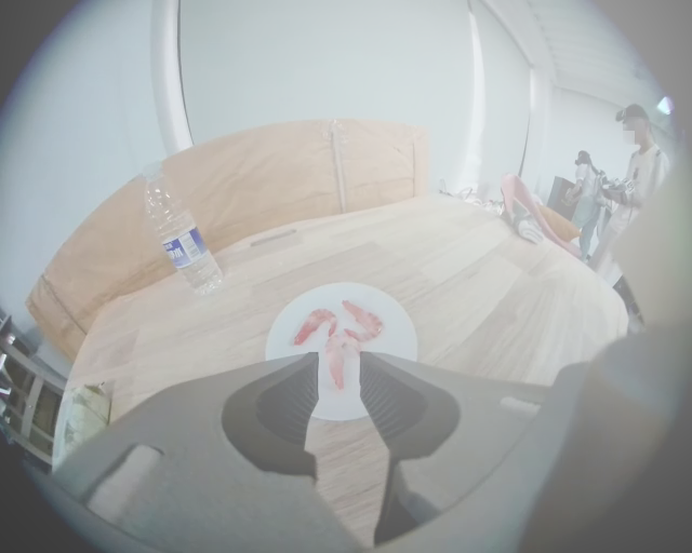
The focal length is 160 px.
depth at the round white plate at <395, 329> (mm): 161
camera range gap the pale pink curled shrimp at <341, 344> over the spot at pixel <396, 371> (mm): 83
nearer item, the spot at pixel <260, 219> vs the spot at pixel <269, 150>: spot at pixel <269, 150>
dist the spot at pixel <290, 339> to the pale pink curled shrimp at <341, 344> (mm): 54
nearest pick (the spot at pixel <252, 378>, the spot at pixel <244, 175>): spot at pixel <252, 378>
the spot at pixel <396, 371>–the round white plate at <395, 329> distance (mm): 94
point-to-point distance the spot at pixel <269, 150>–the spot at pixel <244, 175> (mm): 85
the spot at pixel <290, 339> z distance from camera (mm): 160
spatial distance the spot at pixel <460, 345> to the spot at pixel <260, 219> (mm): 484
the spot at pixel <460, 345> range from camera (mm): 141
